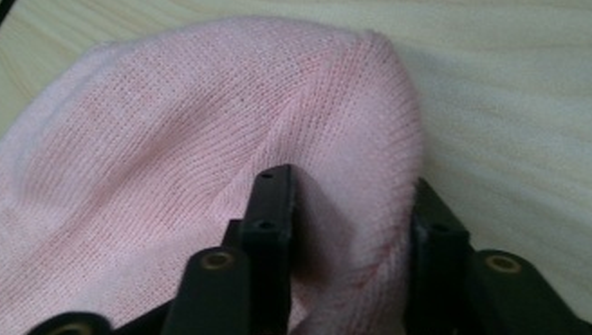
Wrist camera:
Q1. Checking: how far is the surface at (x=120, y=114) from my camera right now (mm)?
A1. The surface at (x=120, y=114) sits about 102 mm away.

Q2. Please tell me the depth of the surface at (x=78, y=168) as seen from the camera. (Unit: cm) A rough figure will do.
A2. Estimated at 10 cm.

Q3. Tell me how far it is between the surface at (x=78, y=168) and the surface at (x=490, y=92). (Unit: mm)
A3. It comes to 114 mm.

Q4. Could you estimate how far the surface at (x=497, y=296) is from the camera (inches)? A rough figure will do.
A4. I'd estimate 2 in.

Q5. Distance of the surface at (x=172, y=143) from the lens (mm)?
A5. The surface at (x=172, y=143) sits about 99 mm away.

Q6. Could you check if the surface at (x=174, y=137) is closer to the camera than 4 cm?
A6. no

